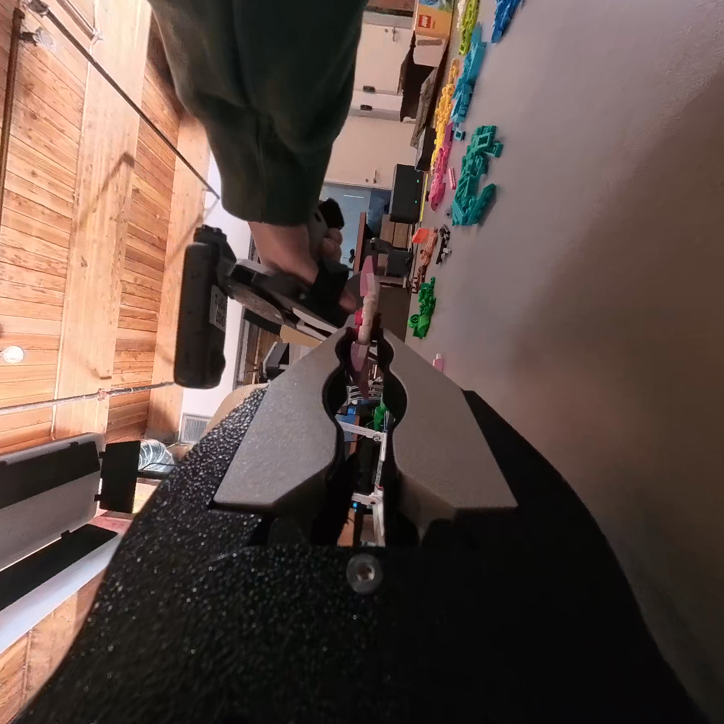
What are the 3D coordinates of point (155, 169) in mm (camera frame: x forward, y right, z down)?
(3545, -2414, -2251)

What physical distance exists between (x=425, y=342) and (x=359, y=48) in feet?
17.901

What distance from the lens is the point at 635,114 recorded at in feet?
0.313

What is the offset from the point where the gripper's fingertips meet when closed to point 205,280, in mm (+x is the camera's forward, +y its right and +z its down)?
(76, -118, -46)

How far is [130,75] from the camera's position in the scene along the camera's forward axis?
266.9 cm

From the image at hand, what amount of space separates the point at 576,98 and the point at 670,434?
0.141 meters

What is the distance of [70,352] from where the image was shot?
270.0 centimetres

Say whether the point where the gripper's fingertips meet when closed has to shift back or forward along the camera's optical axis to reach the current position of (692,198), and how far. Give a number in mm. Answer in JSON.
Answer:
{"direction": "back", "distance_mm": 78}

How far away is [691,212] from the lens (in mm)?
74

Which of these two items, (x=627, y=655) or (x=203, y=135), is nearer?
(x=627, y=655)

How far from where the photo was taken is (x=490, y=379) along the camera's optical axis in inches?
6.88

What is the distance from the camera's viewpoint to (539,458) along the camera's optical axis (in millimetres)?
74

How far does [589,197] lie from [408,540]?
0.767ft

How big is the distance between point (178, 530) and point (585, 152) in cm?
17.6

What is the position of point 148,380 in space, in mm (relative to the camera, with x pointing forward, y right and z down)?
(3917, -2750, 236)

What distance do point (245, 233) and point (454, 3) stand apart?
13.323 feet

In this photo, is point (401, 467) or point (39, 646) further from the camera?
point (39, 646)

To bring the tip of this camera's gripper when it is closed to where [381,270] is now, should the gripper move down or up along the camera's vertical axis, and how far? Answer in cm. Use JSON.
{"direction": "up", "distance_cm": 48.0}

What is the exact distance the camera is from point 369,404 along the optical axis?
1287 mm

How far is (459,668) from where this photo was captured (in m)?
0.040

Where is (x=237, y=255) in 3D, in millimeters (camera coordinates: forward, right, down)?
(3983, -1629, -1392)

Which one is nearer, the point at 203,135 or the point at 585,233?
the point at 585,233

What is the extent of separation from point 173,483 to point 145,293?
4467 millimetres

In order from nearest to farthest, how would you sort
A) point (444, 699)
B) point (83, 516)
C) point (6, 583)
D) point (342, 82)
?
point (444, 699) < point (342, 82) < point (6, 583) < point (83, 516)

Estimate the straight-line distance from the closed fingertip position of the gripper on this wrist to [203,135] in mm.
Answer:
5085

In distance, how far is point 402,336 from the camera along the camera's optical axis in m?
0.666

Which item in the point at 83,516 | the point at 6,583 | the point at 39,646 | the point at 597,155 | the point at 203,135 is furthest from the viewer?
the point at 203,135
